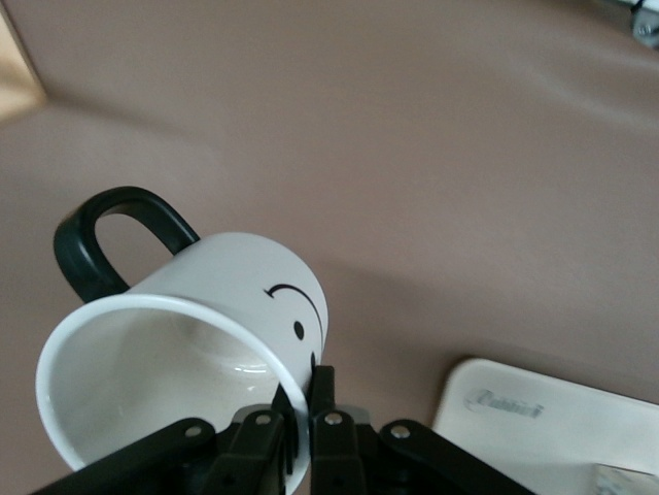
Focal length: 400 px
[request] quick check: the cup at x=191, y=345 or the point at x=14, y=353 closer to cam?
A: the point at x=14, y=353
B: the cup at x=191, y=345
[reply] B
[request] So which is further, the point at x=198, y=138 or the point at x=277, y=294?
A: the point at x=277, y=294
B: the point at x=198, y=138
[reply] B
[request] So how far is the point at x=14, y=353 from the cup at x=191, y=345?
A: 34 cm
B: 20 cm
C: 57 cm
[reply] A
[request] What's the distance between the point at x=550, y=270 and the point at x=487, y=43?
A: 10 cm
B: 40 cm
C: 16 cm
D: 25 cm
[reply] D
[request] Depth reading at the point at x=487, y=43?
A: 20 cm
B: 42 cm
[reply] B
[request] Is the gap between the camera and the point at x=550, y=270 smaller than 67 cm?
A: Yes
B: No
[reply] A
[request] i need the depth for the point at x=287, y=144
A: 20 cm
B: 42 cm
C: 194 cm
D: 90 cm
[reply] B
